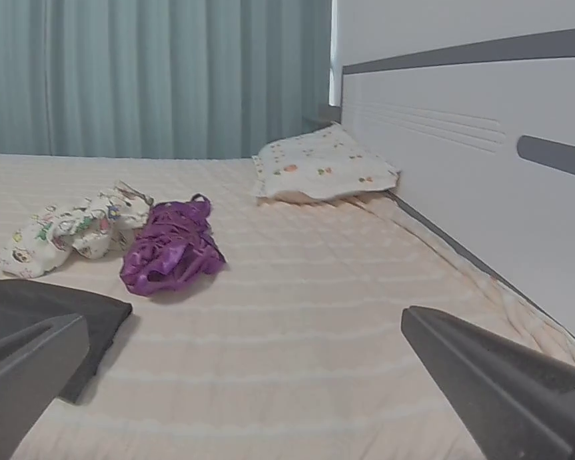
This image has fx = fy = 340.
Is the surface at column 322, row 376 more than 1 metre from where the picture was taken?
No
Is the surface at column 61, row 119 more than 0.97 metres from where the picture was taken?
Yes
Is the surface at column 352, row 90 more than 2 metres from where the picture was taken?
No
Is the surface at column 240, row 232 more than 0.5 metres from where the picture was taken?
Yes
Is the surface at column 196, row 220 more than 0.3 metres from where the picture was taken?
Yes
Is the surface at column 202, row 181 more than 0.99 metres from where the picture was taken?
Yes
